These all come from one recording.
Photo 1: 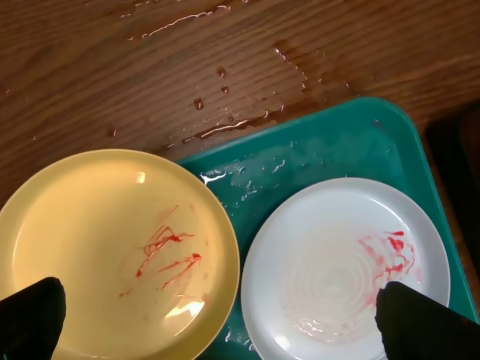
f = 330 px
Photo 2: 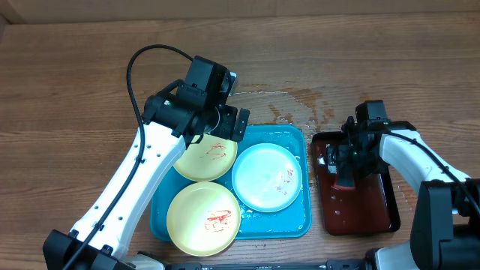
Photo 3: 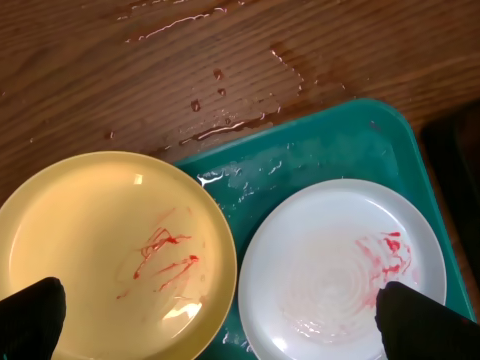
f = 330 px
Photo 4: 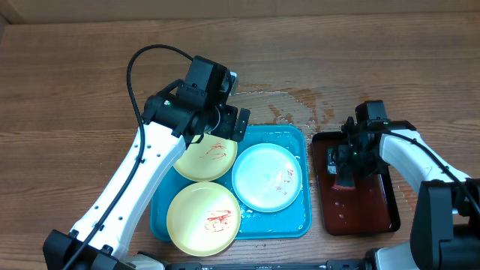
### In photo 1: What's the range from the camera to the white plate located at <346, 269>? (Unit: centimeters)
29.6

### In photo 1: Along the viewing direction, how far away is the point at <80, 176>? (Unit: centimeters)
24.0

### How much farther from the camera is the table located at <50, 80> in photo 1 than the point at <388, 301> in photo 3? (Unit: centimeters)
16.8

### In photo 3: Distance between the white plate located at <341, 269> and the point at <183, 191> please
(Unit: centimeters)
15.9

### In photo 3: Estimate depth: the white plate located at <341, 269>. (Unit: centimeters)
29.7

